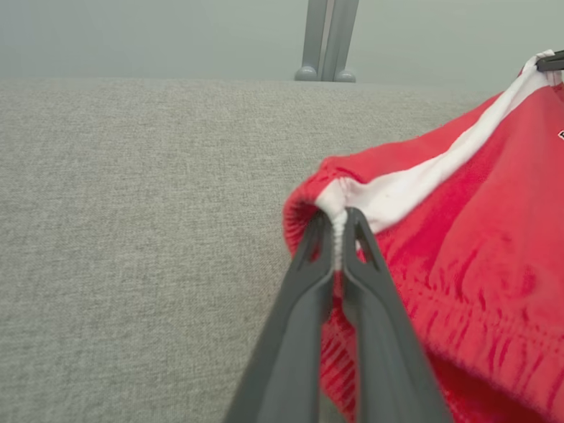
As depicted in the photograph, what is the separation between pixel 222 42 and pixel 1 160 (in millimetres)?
441

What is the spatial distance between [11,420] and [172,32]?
552 mm

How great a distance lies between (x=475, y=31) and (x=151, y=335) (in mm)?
721

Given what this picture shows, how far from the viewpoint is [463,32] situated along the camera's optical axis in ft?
1.951

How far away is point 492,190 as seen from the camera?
0.517 ft

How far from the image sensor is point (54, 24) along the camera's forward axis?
51.4 cm

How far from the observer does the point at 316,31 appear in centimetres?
57.2

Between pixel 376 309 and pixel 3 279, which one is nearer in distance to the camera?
pixel 376 309

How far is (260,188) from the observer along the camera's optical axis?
19.3cm

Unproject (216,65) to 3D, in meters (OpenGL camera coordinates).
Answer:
(-0.107, 0.243, -0.590)

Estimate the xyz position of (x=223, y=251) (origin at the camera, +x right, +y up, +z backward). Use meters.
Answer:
(-0.026, -0.018, -0.163)

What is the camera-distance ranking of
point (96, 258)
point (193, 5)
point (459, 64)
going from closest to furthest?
point (96, 258) → point (193, 5) → point (459, 64)

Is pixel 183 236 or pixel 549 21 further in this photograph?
pixel 549 21

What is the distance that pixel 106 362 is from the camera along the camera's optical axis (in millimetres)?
130

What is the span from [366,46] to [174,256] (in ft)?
1.854

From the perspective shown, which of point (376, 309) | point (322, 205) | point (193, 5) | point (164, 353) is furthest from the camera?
point (193, 5)

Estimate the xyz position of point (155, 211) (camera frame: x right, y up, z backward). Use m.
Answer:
(-0.060, 0.000, -0.178)

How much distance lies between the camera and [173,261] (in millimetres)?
159

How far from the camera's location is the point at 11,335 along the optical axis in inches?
5.31

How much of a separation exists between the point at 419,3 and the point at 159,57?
0.433m

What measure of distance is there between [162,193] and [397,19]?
554 millimetres

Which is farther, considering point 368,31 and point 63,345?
point 368,31

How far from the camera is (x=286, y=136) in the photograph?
9.12 inches
